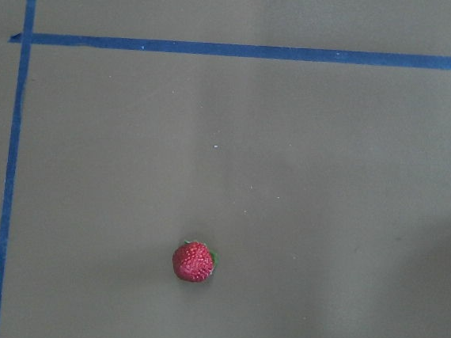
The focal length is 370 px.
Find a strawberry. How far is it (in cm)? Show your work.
Pixel: (194, 261)
Edge pixels: (172, 262), (215, 262)
Size in the image = 215 − 172 = 43 px
Physical size ≈ 3.5 cm
Distance = focal length × physical size ÷ size in the image = 370 × 3.5 ÷ 43 = 30.1 cm
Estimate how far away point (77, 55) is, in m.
0.326
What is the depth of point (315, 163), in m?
0.293
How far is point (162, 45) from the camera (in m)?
0.314
